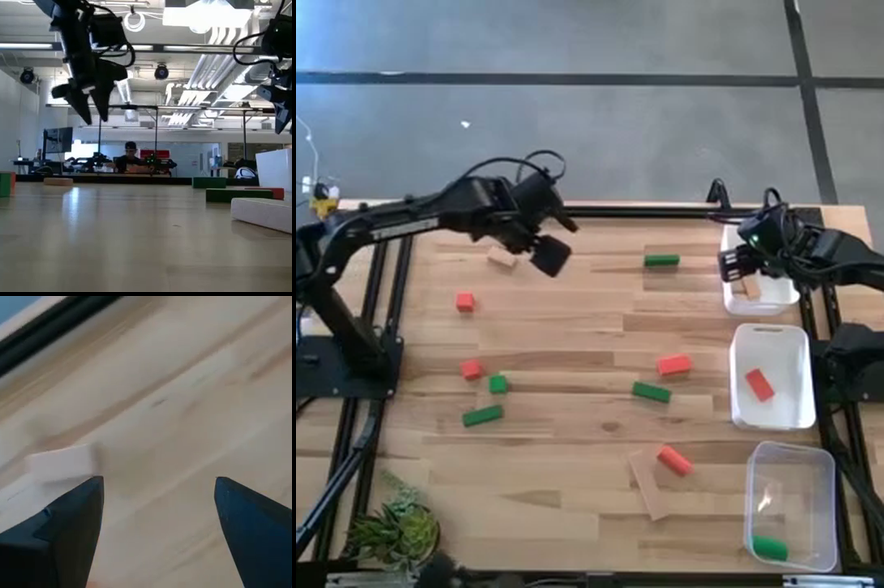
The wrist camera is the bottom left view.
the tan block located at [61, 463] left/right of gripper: Left.
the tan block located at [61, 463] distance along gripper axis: 13 cm.
